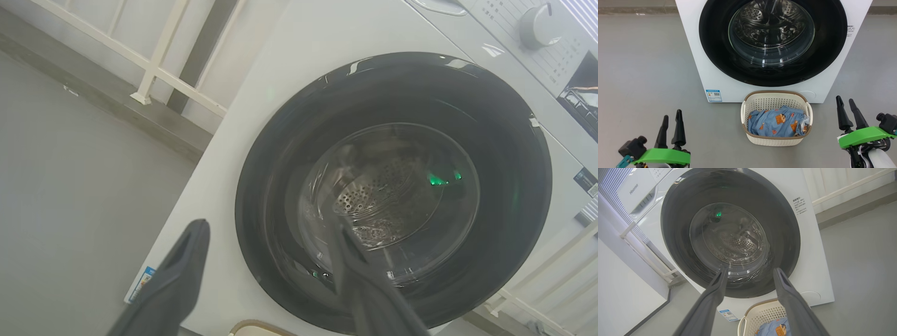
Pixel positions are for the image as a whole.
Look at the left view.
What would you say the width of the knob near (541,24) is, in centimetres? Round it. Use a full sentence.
The knob near (541,24) is approximately 6 centimetres in width.
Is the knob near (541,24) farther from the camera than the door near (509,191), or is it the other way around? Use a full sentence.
Measured from the camera, the farther of the knob near (541,24) and the door near (509,191) is the door.
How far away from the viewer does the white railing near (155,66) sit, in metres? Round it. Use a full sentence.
From where the picture was taken, the white railing near (155,66) is about 1.23 metres away.
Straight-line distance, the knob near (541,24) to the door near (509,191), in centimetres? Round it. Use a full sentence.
Measured point to point, the knob near (541,24) and the door near (509,191) are 23 centimetres apart.
